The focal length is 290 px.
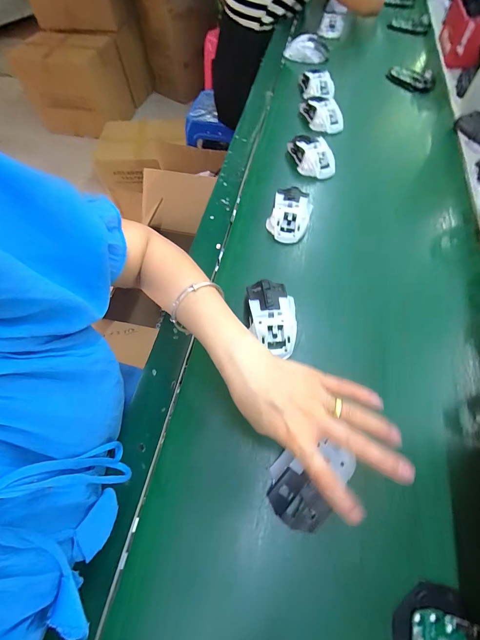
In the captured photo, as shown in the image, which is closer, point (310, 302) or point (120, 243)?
point (120, 243)

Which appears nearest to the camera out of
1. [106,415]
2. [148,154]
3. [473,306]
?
[106,415]

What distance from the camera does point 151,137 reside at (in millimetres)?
1218

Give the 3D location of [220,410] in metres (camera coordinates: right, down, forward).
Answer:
(-0.025, 0.117, 0.366)

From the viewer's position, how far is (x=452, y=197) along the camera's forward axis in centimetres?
52.5

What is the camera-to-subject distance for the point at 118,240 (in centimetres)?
27.5

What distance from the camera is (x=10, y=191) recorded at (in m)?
0.183

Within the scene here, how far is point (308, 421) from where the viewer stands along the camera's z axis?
24.7 cm

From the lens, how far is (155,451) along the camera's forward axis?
0.322 metres

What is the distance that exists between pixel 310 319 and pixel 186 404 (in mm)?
346

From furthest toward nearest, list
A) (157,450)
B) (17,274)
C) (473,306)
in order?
1. (473,306)
2. (157,450)
3. (17,274)

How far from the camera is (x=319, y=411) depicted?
251 mm

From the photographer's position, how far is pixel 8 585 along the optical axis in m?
0.177

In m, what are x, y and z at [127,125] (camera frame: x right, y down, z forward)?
(-0.569, -0.980, 1.441)

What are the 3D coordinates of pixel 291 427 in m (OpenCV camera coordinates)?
(0.044, 0.092, 0.244)

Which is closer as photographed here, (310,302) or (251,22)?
(310,302)

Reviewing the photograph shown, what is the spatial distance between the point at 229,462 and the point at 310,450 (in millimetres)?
146

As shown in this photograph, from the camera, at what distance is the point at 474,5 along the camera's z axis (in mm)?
707

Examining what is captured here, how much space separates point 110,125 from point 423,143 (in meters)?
1.541

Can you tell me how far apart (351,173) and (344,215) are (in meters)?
0.097

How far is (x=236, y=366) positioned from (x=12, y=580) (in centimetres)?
20.1

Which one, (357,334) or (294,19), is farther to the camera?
(294,19)

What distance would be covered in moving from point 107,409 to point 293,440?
0.166m
